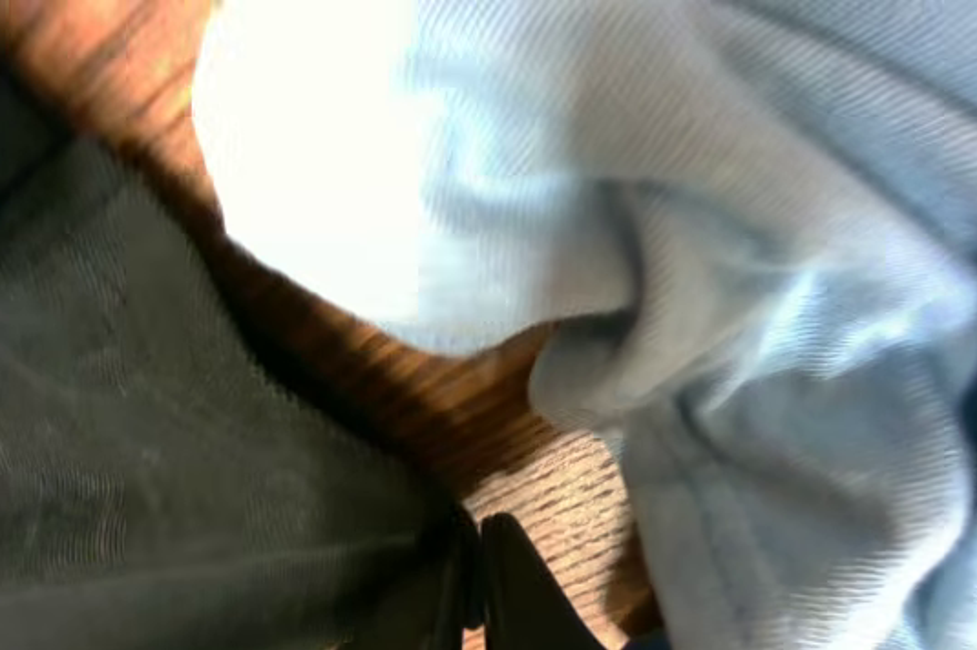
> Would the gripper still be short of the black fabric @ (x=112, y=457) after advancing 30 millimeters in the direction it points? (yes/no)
No
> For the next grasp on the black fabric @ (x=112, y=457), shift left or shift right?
left
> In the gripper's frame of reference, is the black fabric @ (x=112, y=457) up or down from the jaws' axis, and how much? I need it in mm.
4 up
